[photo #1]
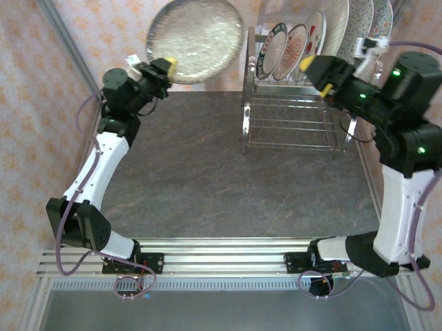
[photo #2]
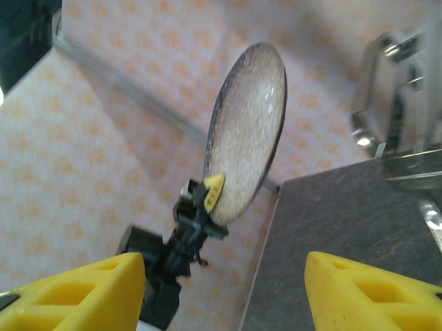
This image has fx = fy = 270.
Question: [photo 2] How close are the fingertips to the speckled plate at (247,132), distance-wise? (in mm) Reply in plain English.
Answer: My estimate: 320 mm.

